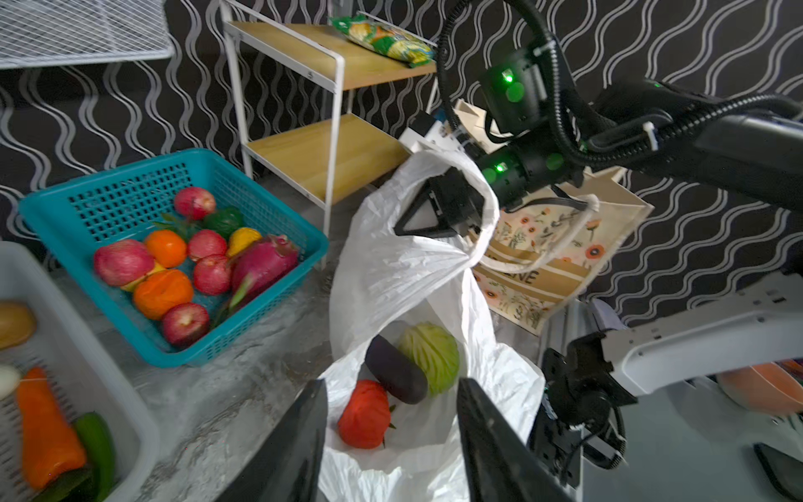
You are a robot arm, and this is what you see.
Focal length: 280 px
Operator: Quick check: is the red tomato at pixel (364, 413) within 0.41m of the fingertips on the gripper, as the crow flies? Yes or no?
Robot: Yes
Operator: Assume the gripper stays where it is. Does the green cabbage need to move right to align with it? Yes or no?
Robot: No
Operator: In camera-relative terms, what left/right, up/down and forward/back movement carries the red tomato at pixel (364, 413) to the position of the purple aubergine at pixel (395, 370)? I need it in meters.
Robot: 0.036m right, 0.037m up, 0.026m forward
